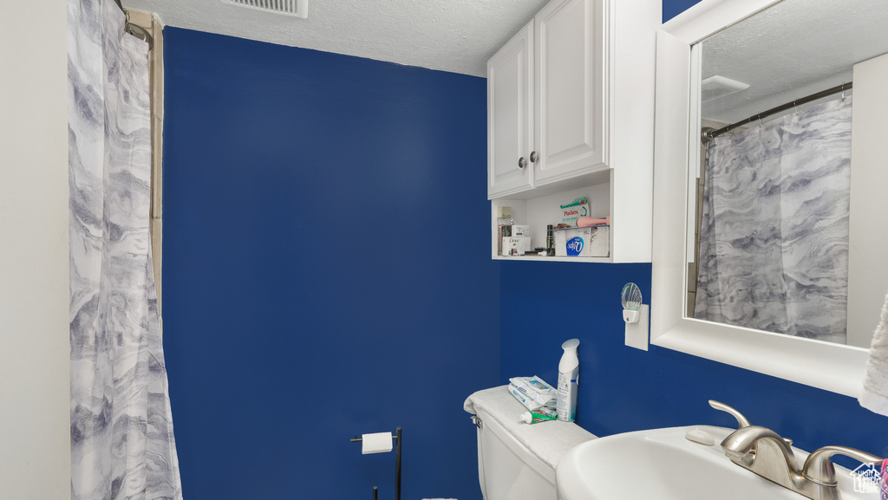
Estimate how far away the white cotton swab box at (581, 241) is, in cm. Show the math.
Edge pixels: (554, 241), (609, 241)
Physical size: about 17.7 cm
Size in pixels = 609 - 554 = 55 px
Focal length: about 400 px
Distance from the camera = focal length * physical size / size in pixels = 400 * 17.7 / 55 = 128.7 cm
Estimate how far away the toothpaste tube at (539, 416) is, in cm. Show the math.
Edge pixels: (520, 418), (556, 412)
Physical size: about 13.3 cm
Size in pixels = sqrt((556 - 520)^2 + (418 - 412)^2) = 36 px
Distance from the camera = focal length * physical size / size in pixels = 400 * 13.3 / 36 = 147.8 cm
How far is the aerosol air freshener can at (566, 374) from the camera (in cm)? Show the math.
Edge pixels: (571, 338), (564, 421)
Physical size: about 30.6 cm
Size in pixels = sqrt((571 - 564)^2 + (421 - 338)^2) = 83 px
Distance from the camera = focal length * physical size / size in pixels = 400 * 30.6 / 83 = 147.5 cm
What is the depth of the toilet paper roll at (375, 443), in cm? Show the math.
Edge pixels: (361, 444), (392, 442)
Physical size: about 13.6 cm
Size in pixels = sqrt((392 - 361)^2 + (444 - 442)^2) = 31 px
Distance from the camera = focal length * physical size / size in pixels = 400 * 13.6 / 31 = 175.5 cm
